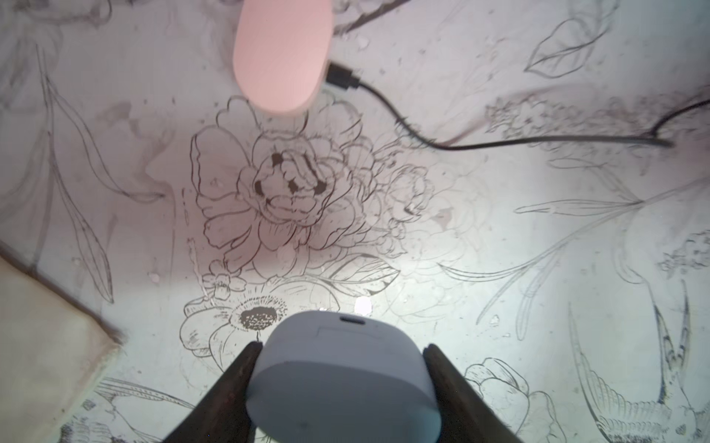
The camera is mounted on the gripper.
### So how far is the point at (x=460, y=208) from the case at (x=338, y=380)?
about 4.8 inches

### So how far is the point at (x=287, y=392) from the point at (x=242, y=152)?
about 4.5 inches

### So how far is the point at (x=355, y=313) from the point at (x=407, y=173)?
about 3.5 inches

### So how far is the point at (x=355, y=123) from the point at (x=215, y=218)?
about 3.8 inches

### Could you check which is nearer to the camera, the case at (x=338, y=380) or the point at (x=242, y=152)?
the case at (x=338, y=380)

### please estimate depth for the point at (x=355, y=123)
about 5.6 inches

